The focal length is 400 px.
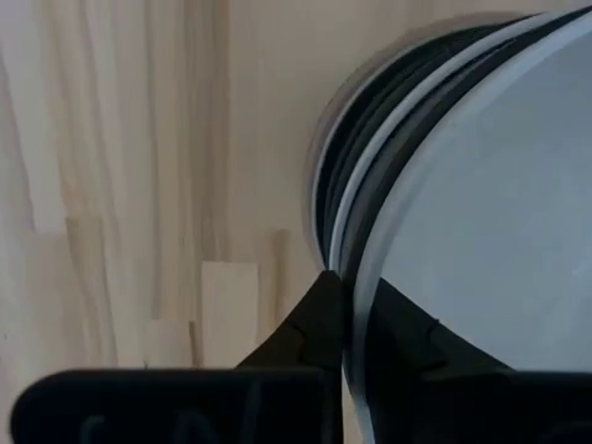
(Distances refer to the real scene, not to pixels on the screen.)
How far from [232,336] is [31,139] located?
0.198 meters

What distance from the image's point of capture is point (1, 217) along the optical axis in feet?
0.968

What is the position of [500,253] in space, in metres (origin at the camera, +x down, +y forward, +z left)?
(0.010, 0.123, -0.065)

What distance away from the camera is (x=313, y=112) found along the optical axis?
26.6 cm

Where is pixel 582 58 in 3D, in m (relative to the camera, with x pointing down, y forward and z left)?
(-0.041, 0.095, -0.072)

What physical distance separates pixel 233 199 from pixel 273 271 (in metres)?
0.062

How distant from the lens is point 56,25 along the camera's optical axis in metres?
0.256

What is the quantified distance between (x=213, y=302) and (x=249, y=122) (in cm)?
13.8

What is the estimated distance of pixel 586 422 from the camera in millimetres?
34

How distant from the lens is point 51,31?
0.843ft

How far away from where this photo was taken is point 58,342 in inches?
12.78

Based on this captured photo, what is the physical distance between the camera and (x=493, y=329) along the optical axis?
0.129m

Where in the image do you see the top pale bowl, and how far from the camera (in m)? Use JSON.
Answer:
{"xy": [538, 210], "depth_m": 0.120}

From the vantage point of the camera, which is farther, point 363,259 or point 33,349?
point 33,349

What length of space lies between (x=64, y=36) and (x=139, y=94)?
55 millimetres

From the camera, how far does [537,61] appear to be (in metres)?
0.074

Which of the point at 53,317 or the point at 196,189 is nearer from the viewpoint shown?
the point at 196,189
